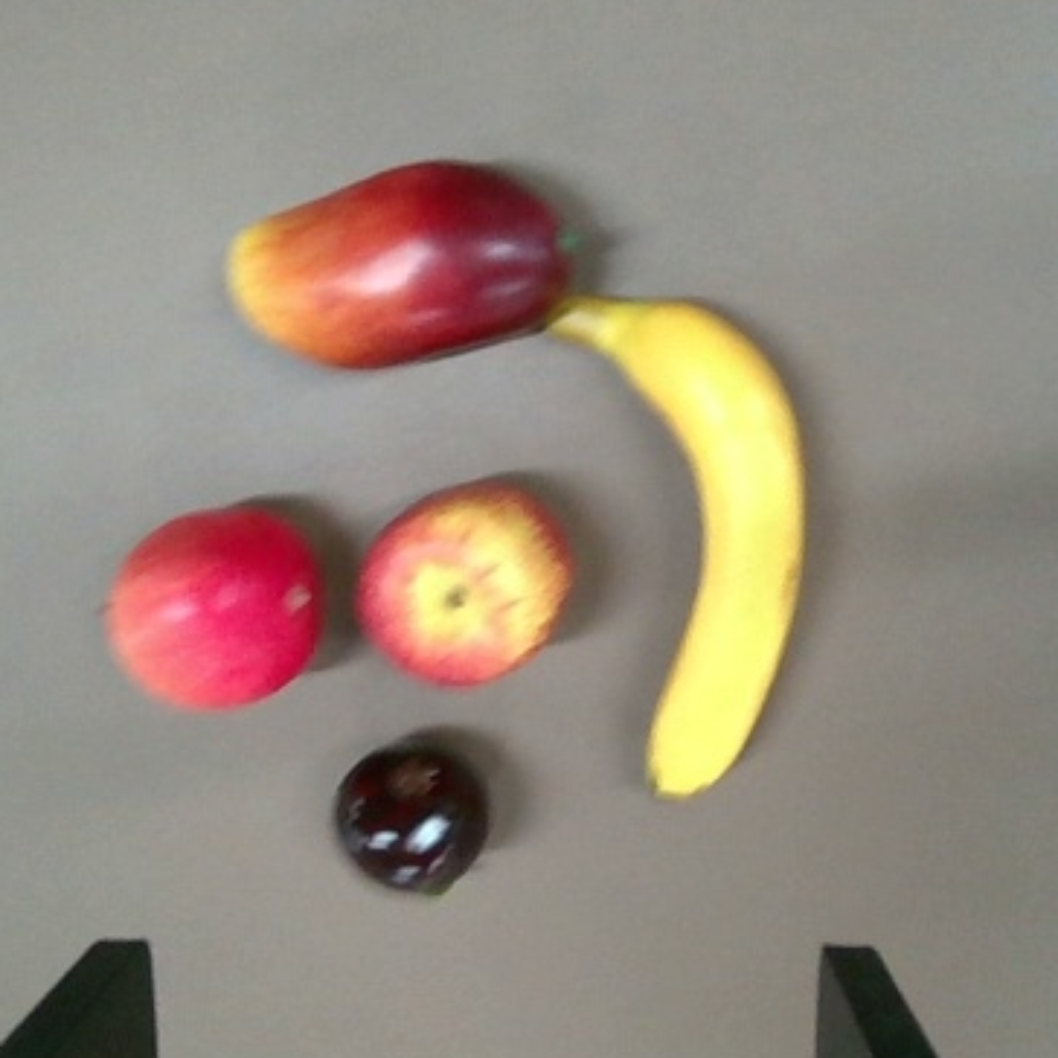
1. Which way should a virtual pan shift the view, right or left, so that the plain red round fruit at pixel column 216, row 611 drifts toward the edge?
right
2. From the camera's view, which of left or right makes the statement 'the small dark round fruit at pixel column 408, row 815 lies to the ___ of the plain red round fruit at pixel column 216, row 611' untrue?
left
